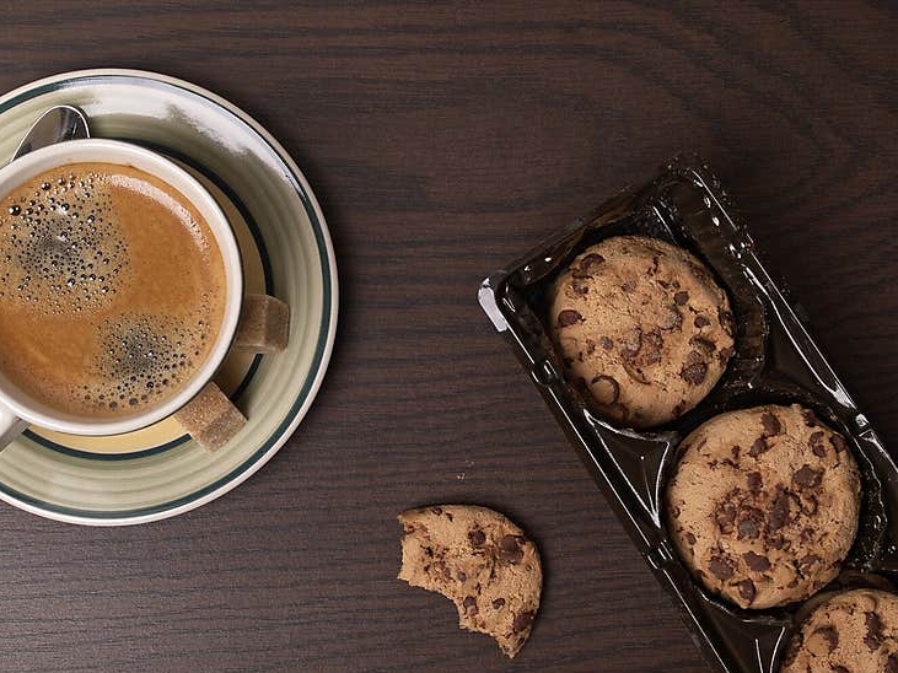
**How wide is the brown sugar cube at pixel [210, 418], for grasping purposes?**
17 millimeters

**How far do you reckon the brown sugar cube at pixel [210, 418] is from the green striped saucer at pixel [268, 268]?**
55 millimeters

